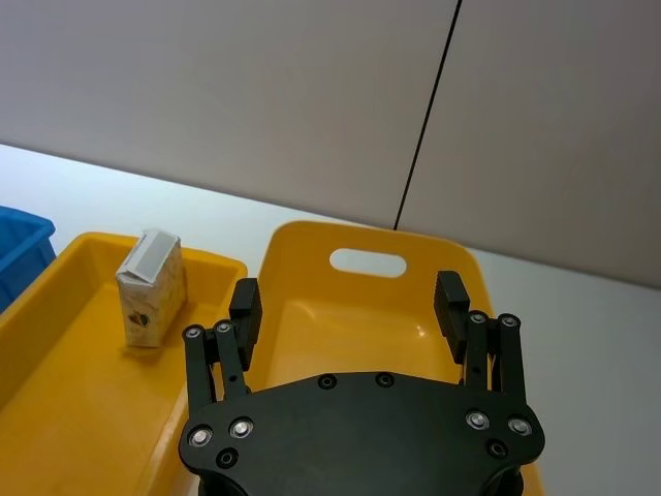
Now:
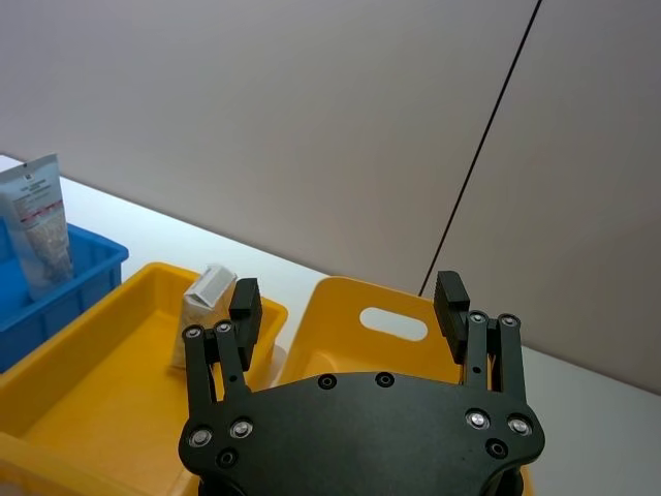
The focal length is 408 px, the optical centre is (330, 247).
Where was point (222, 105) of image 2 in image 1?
[132, 24]
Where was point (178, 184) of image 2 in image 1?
[106, 129]
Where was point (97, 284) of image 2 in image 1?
[25, 266]
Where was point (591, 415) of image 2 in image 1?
[581, 323]
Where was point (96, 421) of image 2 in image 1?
[49, 423]
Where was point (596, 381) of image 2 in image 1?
[585, 285]
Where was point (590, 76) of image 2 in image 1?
out of view
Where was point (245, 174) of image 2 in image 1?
[179, 107]
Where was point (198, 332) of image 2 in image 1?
on the gripper
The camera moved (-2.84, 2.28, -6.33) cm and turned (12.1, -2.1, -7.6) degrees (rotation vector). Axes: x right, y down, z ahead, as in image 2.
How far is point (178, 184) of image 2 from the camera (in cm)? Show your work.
In image 1: (106, 129)
Lens distortion: small
Without the rotation = (106, 129) rotated by (-12.1, 2.1, 7.6) degrees = (145, 194)
Parallax in x = 145 − 178 = -33 px
Pixels from centre = 145 − 330 = -185 px
Depth = (focal length × move right − pixels from centre × move ahead) ÷ parallax = (408 × (-2.84) − (-185) × (-6.33)) ÷ (-33) = (-1158.72 − 1171.05) ÷ (-33) = -2329.77 ÷ (-33) = 70.6 cm
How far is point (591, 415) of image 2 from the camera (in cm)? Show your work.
In image 1: (581, 323)
Lens distortion: small
Without the rotation = (581, 323) rotated by (-12.1, 2.1, 7.6) degrees = (603, 458)
Parallax in y = 458 − 415 = 43 px
Pixels from centre = 458 − 247 = 211 px
Depth = (focal length × move down − pixels from centre × move ahead) ÷ parallax = (408 × 2.28 − 211 × (-6.33)) ÷ 43 = (930.24 − (-1335.63)) ÷ 43 = 2265.87 ÷ 43 = 52.7 cm
